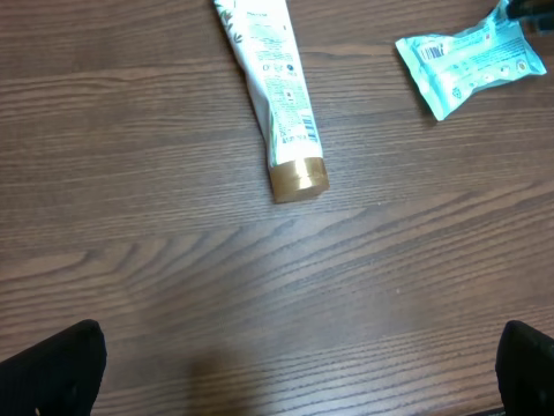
Is the surface at (373, 117) less than 80 cm from the camera?
Answer:
yep
Range to the surface at (218, 270)?
Answer:
34.0 cm
does the camera sit more than 80 cm from the surface at (120, 186)
Answer:
nope
How far into the scene is the surface at (31, 282), counting from the camera?
Answer:
33.0 cm
